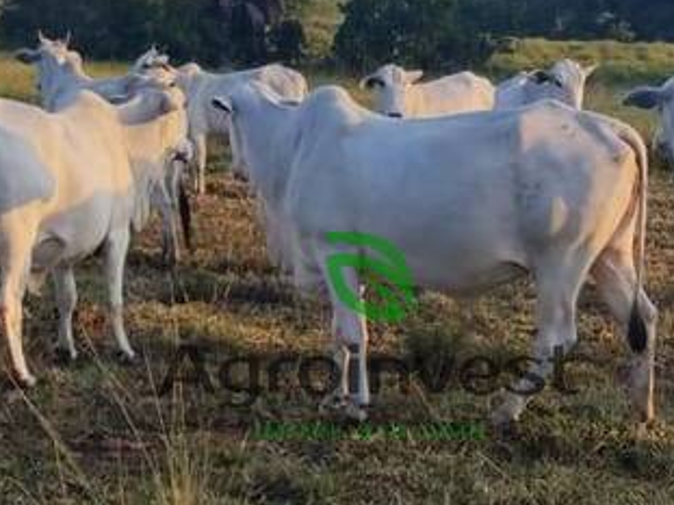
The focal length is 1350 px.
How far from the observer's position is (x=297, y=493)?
5.49m

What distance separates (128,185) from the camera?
322 inches

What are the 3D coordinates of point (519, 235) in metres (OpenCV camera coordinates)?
(0.87, -0.08, 6.47)

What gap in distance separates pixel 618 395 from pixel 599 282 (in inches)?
23.4

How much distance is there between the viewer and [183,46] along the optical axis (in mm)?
35032

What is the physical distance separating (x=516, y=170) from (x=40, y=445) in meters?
2.56

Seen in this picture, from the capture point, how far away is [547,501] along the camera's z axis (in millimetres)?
5174

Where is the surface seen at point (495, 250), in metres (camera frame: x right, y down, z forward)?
(0.77, -0.01, 6.54)

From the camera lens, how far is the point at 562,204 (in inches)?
250

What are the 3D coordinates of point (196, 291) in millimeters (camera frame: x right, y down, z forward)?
(-1019, 285, 9803)

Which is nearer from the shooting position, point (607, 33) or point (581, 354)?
point (581, 354)

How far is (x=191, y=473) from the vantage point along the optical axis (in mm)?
5292

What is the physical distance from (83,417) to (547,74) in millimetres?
8890

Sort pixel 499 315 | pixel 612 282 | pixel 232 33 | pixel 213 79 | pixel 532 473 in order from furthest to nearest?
pixel 232 33 → pixel 213 79 → pixel 499 315 → pixel 612 282 → pixel 532 473

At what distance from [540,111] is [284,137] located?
1593mm

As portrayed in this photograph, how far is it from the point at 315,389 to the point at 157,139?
239cm

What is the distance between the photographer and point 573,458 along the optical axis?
6.07m

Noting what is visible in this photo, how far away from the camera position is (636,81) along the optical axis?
29587 mm

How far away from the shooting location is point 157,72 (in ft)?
37.5

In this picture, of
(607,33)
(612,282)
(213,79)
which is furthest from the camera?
(607,33)

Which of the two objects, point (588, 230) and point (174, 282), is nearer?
point (588, 230)

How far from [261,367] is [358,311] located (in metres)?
0.98
